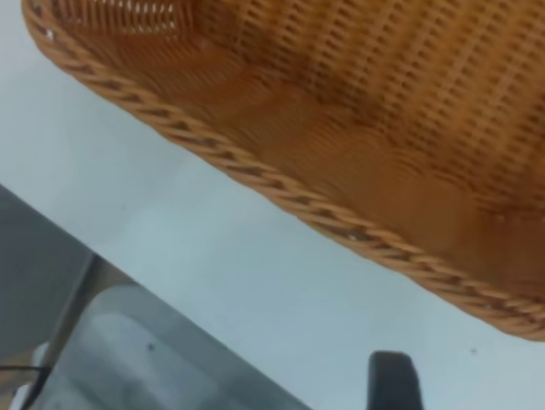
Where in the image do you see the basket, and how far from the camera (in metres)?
[308,206], 0.287 metres

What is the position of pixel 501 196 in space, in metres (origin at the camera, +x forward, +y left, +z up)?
(0.330, -0.114, 0.004)

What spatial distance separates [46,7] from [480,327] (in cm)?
26.6

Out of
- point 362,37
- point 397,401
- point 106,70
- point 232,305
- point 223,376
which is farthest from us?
point 223,376

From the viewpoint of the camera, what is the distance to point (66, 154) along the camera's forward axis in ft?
1.401

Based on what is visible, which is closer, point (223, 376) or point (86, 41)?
point (86, 41)

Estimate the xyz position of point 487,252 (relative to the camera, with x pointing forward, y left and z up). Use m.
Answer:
(0.292, -0.095, -0.021)

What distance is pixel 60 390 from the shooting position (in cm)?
80.6

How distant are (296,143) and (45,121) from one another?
0.192 metres

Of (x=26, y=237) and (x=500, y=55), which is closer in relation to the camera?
(x=500, y=55)

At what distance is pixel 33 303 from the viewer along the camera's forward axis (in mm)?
1262

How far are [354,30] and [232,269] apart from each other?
0.153 m

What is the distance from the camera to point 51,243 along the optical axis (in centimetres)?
120.0

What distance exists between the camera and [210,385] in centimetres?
74.0

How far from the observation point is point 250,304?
394 millimetres

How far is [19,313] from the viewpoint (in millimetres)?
1241

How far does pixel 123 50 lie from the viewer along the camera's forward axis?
1.070 feet

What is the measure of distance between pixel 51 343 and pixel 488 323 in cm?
128.0
